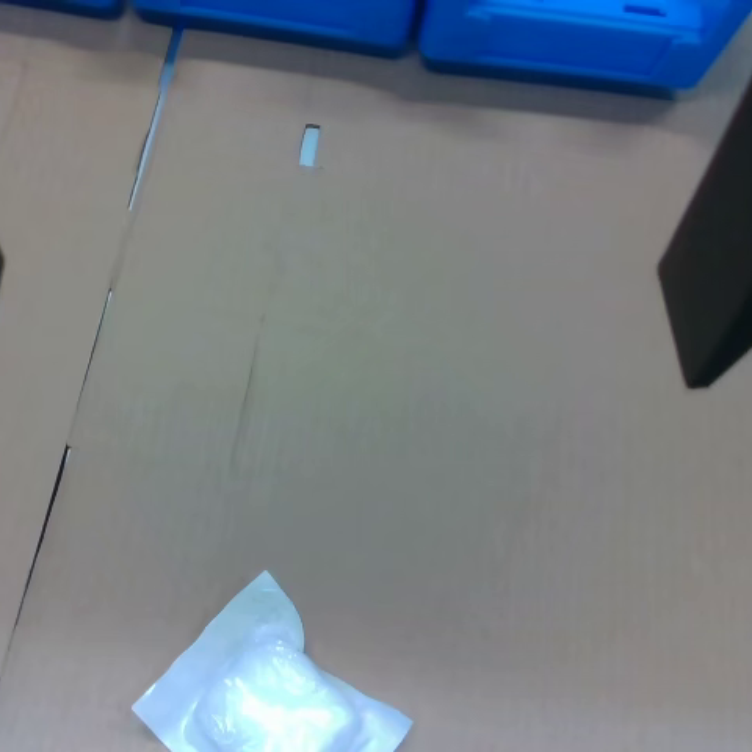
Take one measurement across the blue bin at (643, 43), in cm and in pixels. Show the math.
True span ≈ 15.1 cm
Edges: (420, 44), (726, 44)
Apparent span = 726 - 420 = 306 px
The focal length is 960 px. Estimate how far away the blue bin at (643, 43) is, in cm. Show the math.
Depth = focal length * true span / apparent span = 960 * 15.1 / 306 = 47.4 cm
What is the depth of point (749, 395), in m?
0.452
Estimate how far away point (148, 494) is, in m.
0.417
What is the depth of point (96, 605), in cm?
39.4
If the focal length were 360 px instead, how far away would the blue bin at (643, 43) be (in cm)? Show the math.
Depth = focal length * true span / apparent span = 360 * 15.1 / 306 = 17.8 cm
